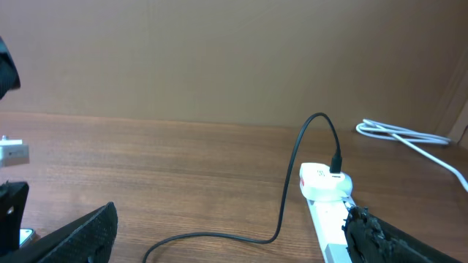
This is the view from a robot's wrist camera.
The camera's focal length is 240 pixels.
To reach the phone near (26, 232), the hand has to go left.
The approach-axis offset between the TCP and the phone near (26, 232) is 14.0 centimeters.
In gripper coordinates, the vertical delta from the gripper's pointing axis to the phone near (26, 232) is 16.6 centimeters down.
